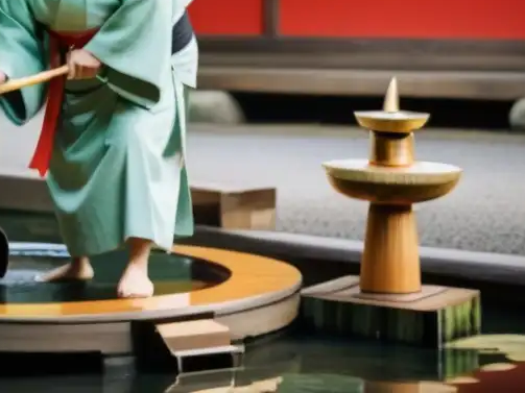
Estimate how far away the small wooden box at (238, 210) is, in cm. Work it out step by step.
Edge pixels: (192, 205), (276, 207)
Actual size ≈ 38.0 cm
Apparent size = √((276 - 192)² + (207 - 205)²) = 84 px
Focal length ≈ 1790 px
Depth = focal length × actual size / apparent size = 1790 × 38.0 / 84 = 809.8 cm
